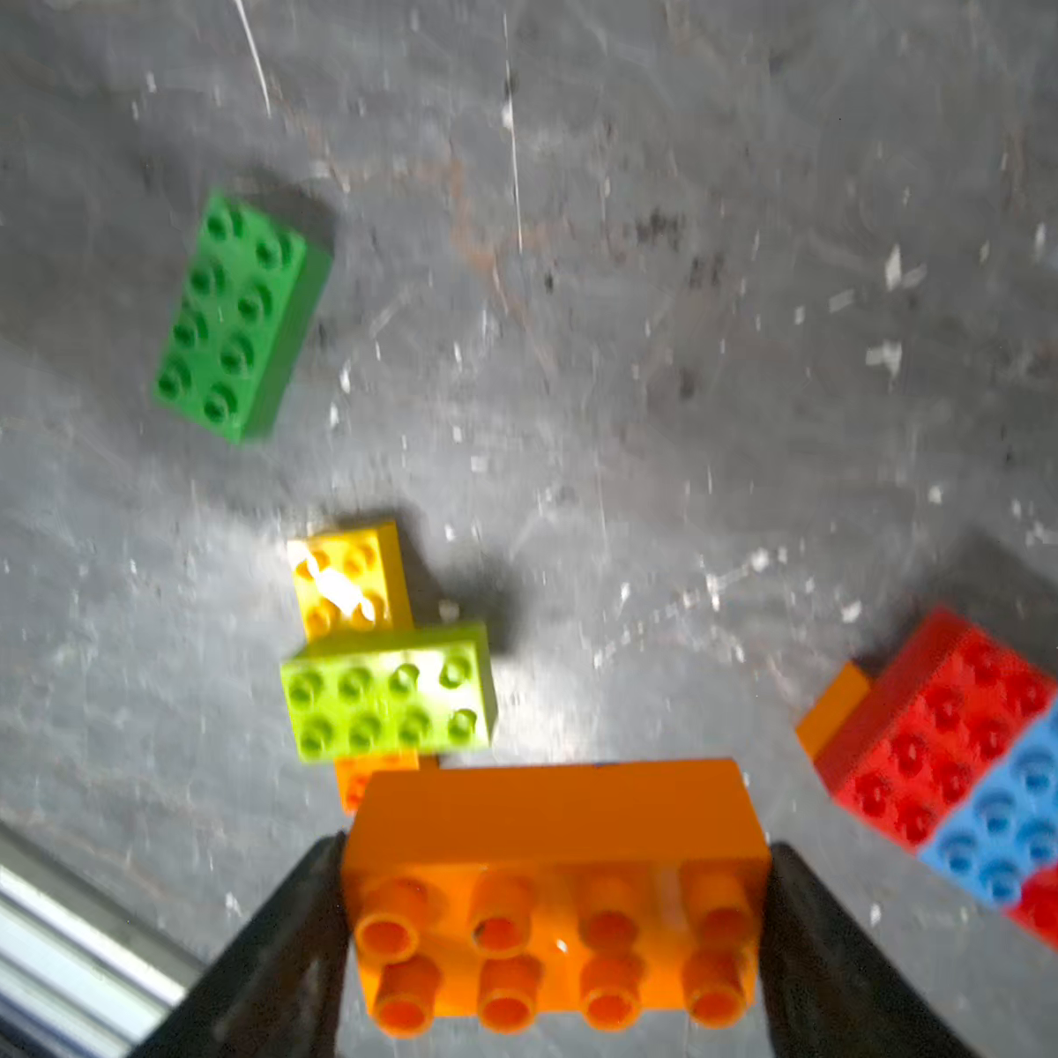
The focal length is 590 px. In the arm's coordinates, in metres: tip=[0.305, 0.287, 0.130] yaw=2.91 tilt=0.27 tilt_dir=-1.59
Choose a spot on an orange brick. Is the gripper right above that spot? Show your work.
Orange brick: pixel (569, 887)
Where the gripper would land: (566, 868)
Gap right in the image ≈ 0.001 m
Gap up in the image ≈ 0.005 m, after correcting for the viewing angle (in raw pixels, the point is below the landing spot)
Image right, in the arm's axes = (cos(yaw), sin(yaw)) = (cos(2.91), sin(2.91)) = (-0.973, 0.230)
Image up, in the arm's axes = (-sin(yaw), cos(yaw)) = (-0.230, -0.973)
Move = gap right · image right + gap up · image up = 0.001 · (-0.973, 0.230) + 0.005 · (-0.230, -0.973) = (-0.002, -0.005) m
Goal = tip + move = (0.305, 0.287) + (-0.002, -0.005) = (0.303, 0.282) m
Distance to move = √((-0.002)² + (-0.005)²) = 0.005 m
Lined up (within 0.02 m)? 0.005 < 0.02, so yes
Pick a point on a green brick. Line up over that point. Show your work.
Green brick: pixel (258, 270)
Where the gripper would land: (566, 868)
Gap right in the image ≈ -0.100 m
Gap up in the image ≈ 0.105 m
Image right, in the arm's axes = (cos(yaw), sin(yaw)) = (cos(2.91), sin(2.91)) = (-0.973, 0.230)
Image up, in the arm's axes = (-sin(yaw), cos(yaw)) = (-0.230, -0.973)
Move = gap right · image right + gap up · image up = -0.100 · (-0.973, 0.230) + 0.105 · (-0.230, -0.973) = (0.073, -0.125) m
Goal = tip + move = (0.305, 0.287) + (0.073, -0.125) = (0.378, 0.162) m
Distance to move = √(0.073² + (-0.125)²) = 0.145 m
Already lined up (within 0.02 m)? 0.145 ≥ 0.02, so no
